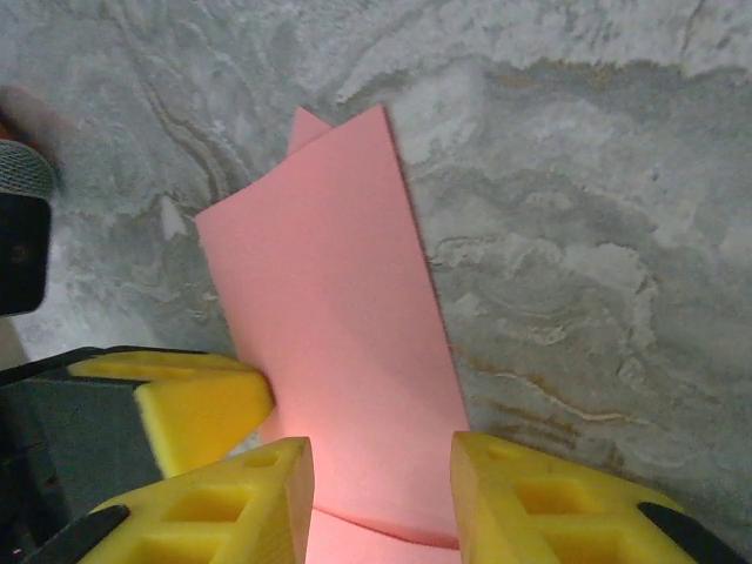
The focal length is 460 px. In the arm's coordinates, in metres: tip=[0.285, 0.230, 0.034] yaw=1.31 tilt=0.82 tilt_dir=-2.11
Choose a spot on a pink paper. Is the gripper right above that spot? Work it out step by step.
Pink paper: pixel (314, 253)
Spot straight below the gripper: (438, 422)
Offset right in the image ≈ -0.040 m
Offset up in the image ≈ 0.035 m
Image right, in the arm's axes = (cos(yaw), sin(yaw)) = (cos(1.31), sin(1.31)) = (0.258, 0.966)
Image up, in the arm's axes = (-sin(yaw), cos(yaw)) = (-0.966, 0.258)
Move = offset right * image right + offset up * image up = -0.040 * (0.258, 0.966) + 0.035 * (-0.966, 0.258) = (-0.044, -0.030) m
Goal = tip + move = (0.285, 0.230) + (-0.044, -0.030) = (0.241, 0.200) m
Distance to move = sqrt((-0.044)^2 + (-0.030)^2) = 0.053 m
Lined up (within 0.02 m)? 0.053 >= 0.02, so no
